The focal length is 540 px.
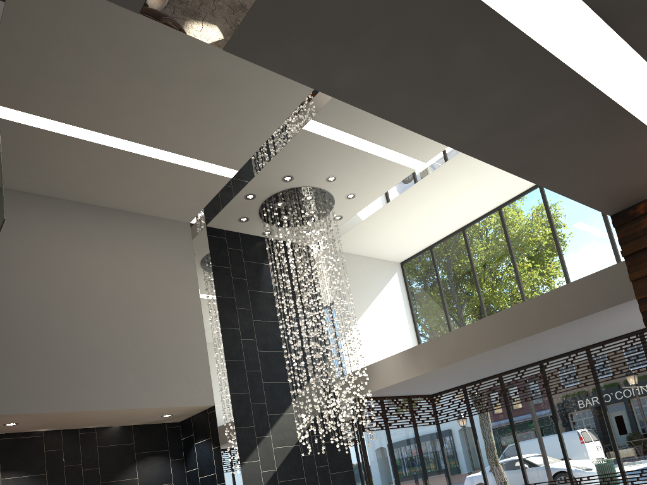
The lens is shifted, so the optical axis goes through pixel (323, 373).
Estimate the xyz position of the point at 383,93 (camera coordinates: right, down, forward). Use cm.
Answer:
(25, -117, 228)

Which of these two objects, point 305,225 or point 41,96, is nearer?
point 41,96

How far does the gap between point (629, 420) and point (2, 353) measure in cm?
923

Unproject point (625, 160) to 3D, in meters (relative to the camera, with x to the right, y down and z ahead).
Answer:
(1.77, -1.25, 3.19)

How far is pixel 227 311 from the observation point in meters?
9.14

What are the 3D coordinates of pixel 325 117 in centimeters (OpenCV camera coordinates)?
(2, -335, 715)

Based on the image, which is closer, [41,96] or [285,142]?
[41,96]

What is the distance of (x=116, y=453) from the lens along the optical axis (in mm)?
8647

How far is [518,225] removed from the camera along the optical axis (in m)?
10.3

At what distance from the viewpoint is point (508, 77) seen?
232cm

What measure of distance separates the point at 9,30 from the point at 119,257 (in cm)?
339

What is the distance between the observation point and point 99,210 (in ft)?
26.8

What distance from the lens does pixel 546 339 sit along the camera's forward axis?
8035mm

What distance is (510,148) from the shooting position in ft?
9.34

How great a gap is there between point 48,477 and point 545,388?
27.3ft

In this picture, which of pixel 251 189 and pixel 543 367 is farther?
pixel 543 367

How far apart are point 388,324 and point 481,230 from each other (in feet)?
8.67

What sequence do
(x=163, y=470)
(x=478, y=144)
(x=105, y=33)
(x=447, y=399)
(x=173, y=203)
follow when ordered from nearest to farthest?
(x=478, y=144) < (x=105, y=33) < (x=173, y=203) < (x=163, y=470) < (x=447, y=399)

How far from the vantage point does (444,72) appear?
7.28 ft

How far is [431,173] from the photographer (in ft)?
29.4

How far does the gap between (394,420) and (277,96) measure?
20.7 ft

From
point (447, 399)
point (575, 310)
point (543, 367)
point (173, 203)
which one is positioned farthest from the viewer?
point (447, 399)

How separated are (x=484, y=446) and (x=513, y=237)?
409cm
